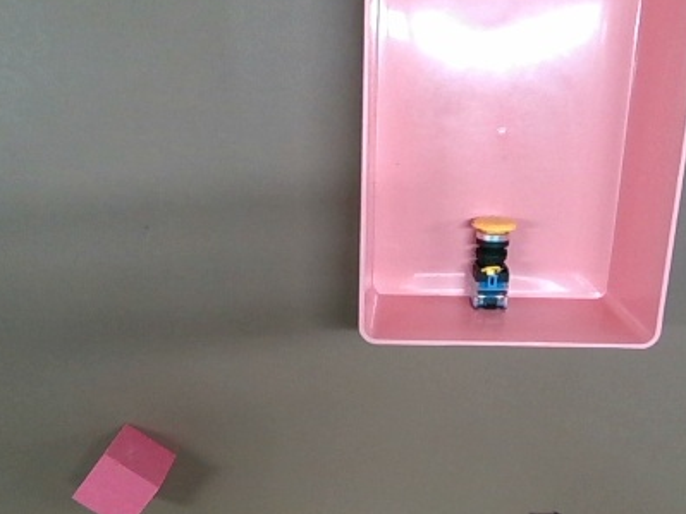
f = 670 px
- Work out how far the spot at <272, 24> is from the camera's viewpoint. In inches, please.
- 22.3 in from the camera.
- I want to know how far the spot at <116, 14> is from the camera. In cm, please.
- Estimated at 57.1 cm.
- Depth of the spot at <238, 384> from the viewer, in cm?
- I'd estimate 65.5 cm.
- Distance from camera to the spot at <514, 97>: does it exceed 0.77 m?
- no
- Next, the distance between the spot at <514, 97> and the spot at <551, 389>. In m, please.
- I'd say 0.283 m.
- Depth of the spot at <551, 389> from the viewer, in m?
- It's 0.641 m away.
